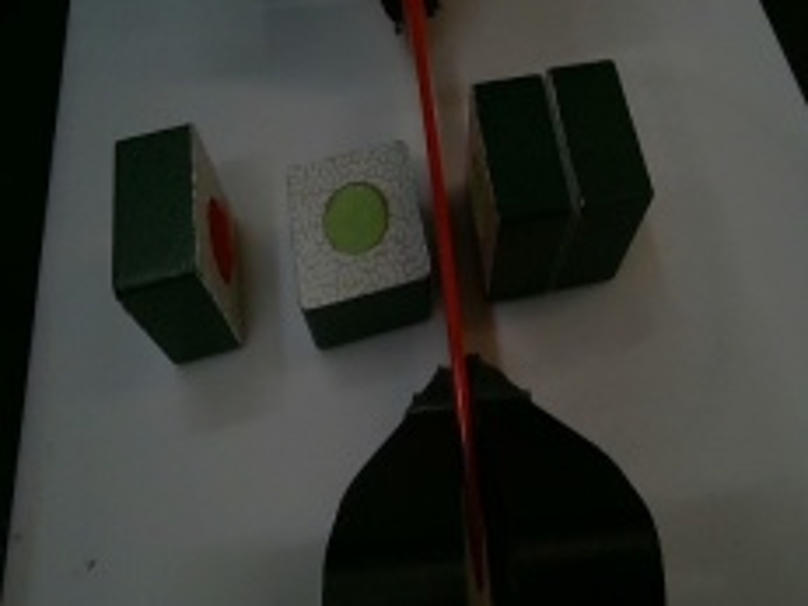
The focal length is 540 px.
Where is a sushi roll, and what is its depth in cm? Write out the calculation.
Pixel: (355, 232)
Opposite edges: (296, 257), (419, 232)
Apparent size = sqrt((419 - 296)^2 + (257 - 232)^2) = 126 px
True size: about 3.2 cm
Distance from the camera = focal length * true size / apparent size = 540 * 3.2 / 126 = 13.7 cm
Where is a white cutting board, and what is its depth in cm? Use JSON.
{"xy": [718, 520], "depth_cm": 14.0}
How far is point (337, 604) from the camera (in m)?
0.075
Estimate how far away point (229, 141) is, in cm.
18.1
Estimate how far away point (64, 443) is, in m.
0.149
